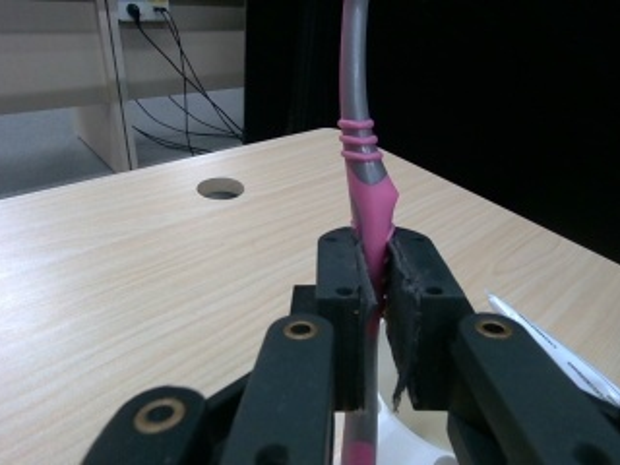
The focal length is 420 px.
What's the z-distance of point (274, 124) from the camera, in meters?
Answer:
around 1.470 meters
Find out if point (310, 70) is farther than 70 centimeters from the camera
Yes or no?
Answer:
yes
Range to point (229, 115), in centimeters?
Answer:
around 207.1 centimeters
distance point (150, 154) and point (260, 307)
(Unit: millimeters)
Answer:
around 1729 millimeters
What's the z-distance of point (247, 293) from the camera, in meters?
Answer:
around 0.328 meters
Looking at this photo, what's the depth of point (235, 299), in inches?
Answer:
around 12.6 inches
